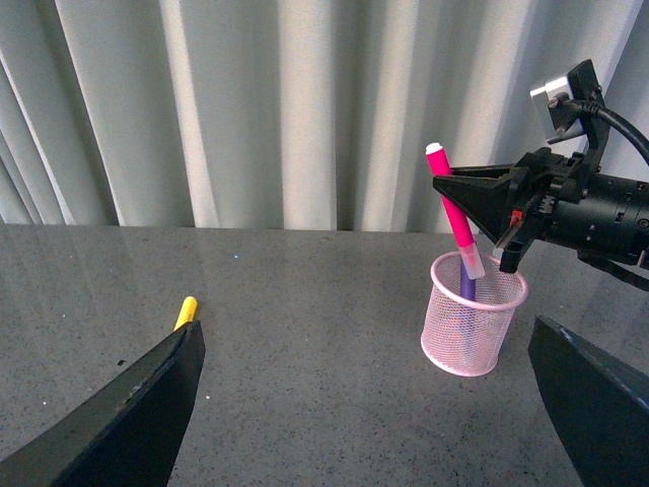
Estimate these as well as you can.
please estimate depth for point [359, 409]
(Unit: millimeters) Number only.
370

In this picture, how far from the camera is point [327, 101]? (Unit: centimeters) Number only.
54.3

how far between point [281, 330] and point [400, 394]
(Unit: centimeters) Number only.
14.9

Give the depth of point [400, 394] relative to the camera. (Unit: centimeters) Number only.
38.5

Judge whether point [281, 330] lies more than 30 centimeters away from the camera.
yes

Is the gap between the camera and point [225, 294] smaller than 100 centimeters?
yes

